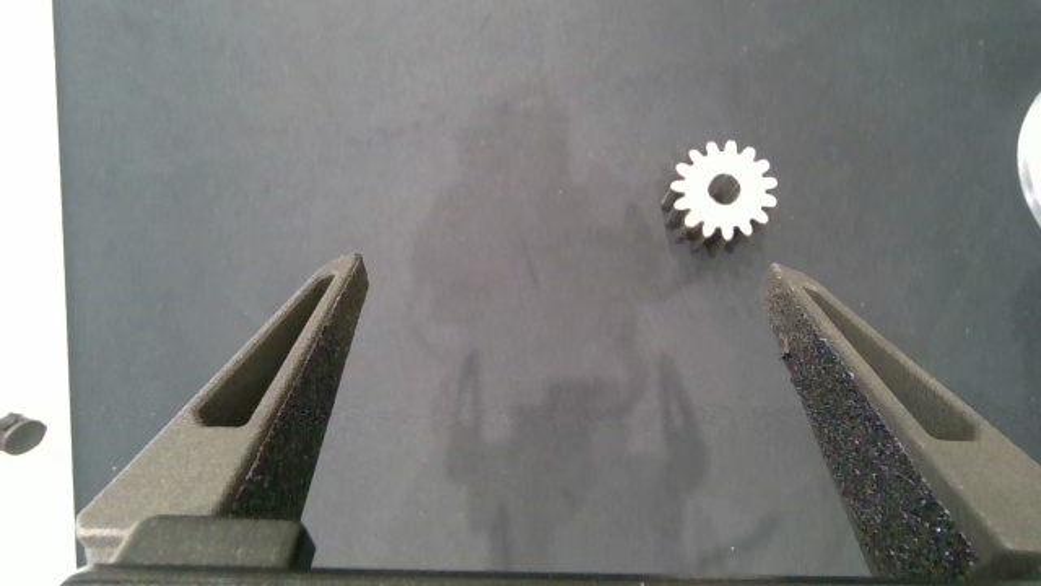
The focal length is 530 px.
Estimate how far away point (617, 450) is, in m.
0.275
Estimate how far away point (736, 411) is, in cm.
27.2
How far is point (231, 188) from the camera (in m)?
0.314
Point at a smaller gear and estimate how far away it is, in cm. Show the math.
Location: (724, 188)
Edge pixels: (688, 165), (752, 228)
Apparent span = √((752 − 688)² + (228 − 165)²) = 90 px
Real span ≈ 4.3 cm
Depth = focal length × real span / apparent span = 530 × 4.3 / 90 = 25.3 cm
